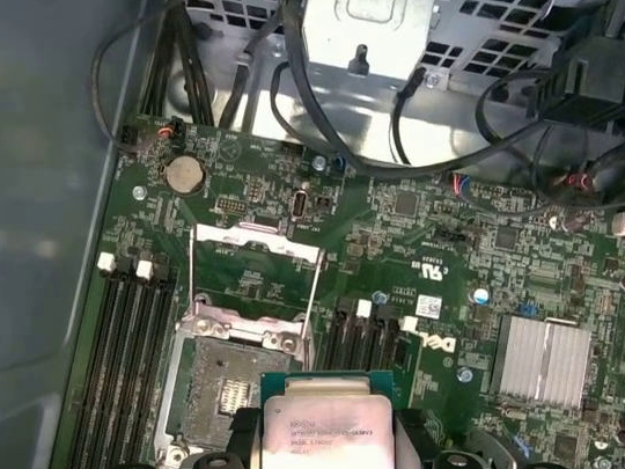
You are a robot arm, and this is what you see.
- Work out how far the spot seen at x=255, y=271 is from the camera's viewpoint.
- 250 millimetres.
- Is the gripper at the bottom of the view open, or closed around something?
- Closed around a processor chip
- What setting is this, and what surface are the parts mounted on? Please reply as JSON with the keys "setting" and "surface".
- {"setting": "inside an open computer case", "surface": "green circuit board"}
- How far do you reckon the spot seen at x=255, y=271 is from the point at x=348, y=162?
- 77 millimetres.
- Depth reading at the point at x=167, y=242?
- 250 millimetres.
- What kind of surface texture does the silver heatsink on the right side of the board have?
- Parallel ridges or fins
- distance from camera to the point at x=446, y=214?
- 257 millimetres.
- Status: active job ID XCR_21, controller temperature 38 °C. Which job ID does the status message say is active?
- XCR_21
